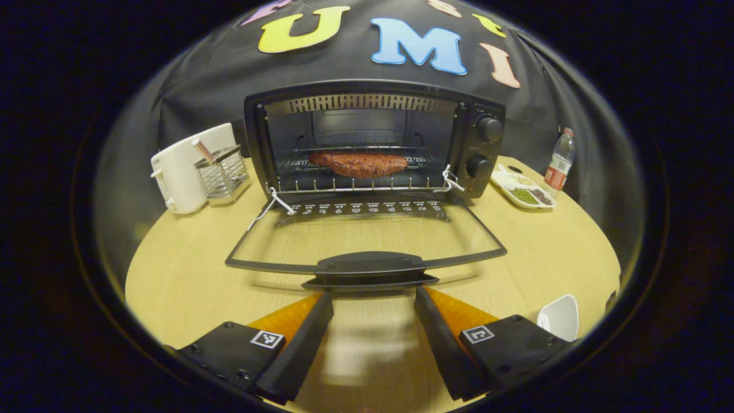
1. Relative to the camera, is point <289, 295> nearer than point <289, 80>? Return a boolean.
true
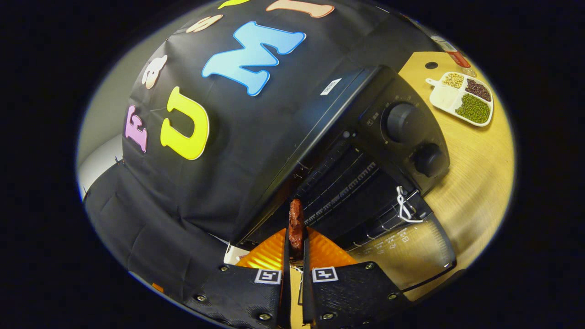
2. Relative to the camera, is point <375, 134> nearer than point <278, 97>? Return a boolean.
true
